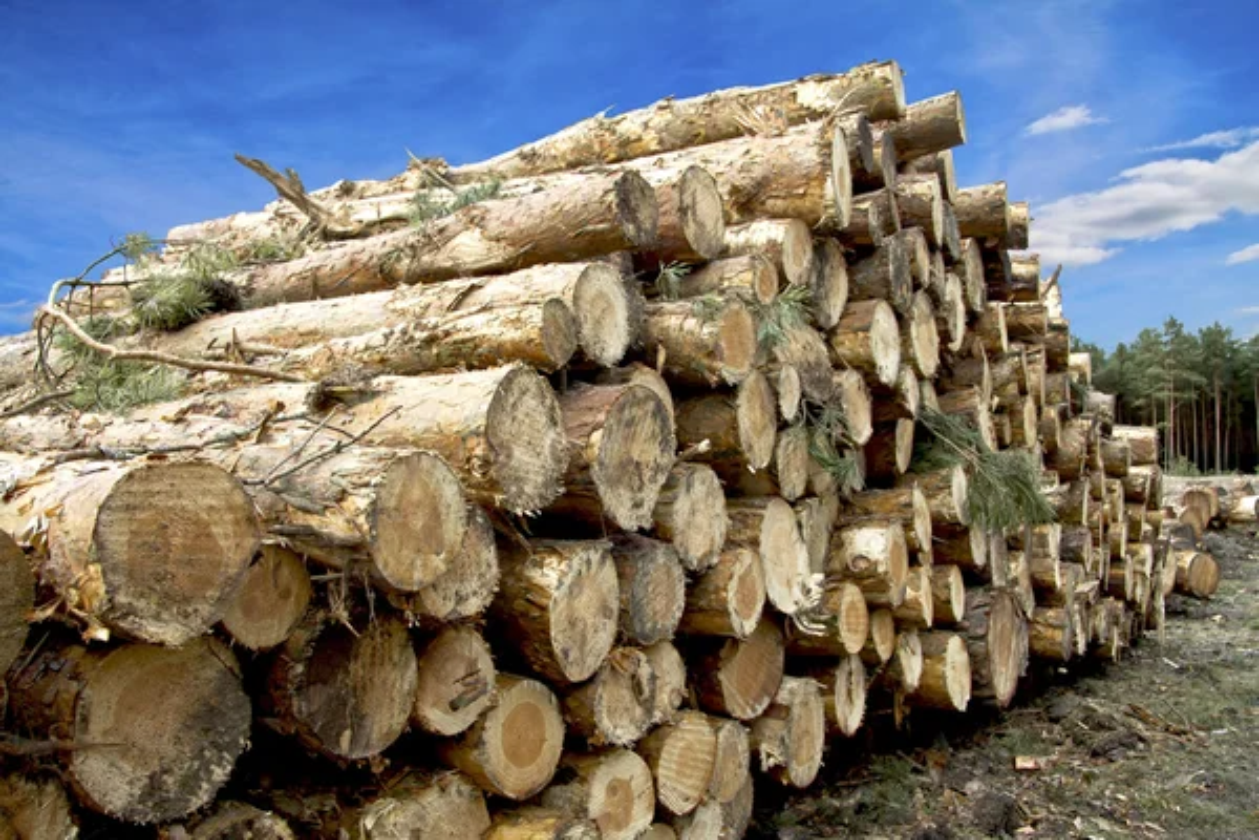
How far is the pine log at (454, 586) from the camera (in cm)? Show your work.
Endpoints: (489, 518), (405, 615)
Physical size ≈ 34.5 cm
Size in the image = √((489 - 405)² + (615 - 518)²) = 128 px
Focal length ≈ 960 px
Distance from the camera = focal length · physical size / size in the image = 960 · 34.5 / 128 = 258.8 cm
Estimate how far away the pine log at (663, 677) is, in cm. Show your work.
Endpoints: (662, 641), (669, 720)
Physical size ≈ 27.8 cm
Size in the image = √((669 - 662)² + (720 - 641)²) = 79 px
Distance from the camera = focal length · physical size / size in the image = 960 · 27.8 / 79 = 337.8 cm
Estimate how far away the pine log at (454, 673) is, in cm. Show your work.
Endpoints: (454, 625), (454, 736)
Physical size ≈ 30.4 cm
Size in the image = 736 - 625 = 111 px
Distance from the camera = focal length · physical size / size in the image = 960 · 30.4 / 111 = 262.9 cm
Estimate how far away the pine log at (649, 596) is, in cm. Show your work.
Endpoints: (639, 534), (649, 645)
Physical size ≈ 37.3 cm
Size in the image = √((649 - 639)² + (645 - 534)²) = 111 px
Distance from the camera = focal length · physical size / size in the image = 960 · 37.3 / 111 = 322.6 cm
